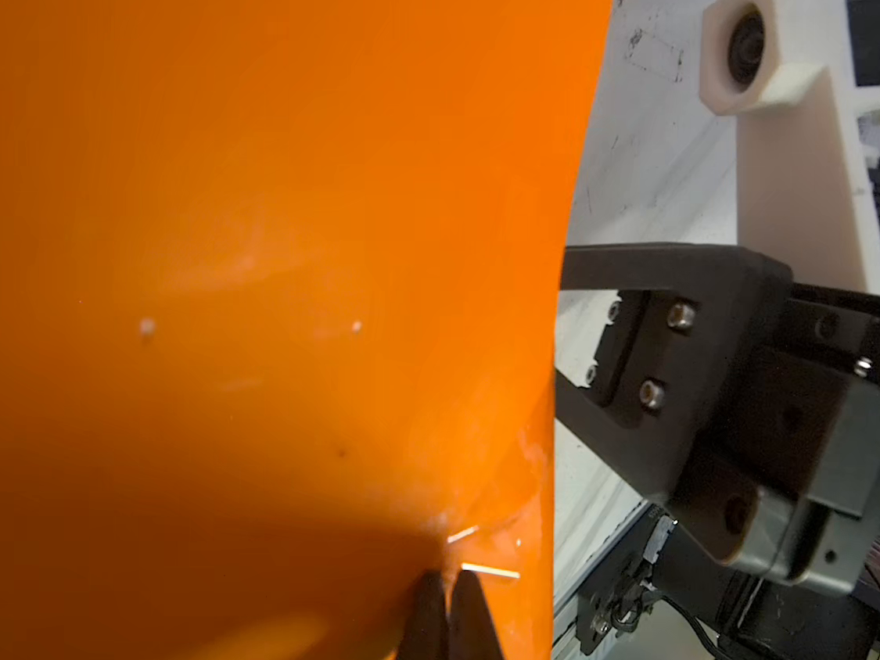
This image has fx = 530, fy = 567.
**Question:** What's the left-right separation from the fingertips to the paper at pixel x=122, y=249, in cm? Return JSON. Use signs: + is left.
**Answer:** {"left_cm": 2.8}

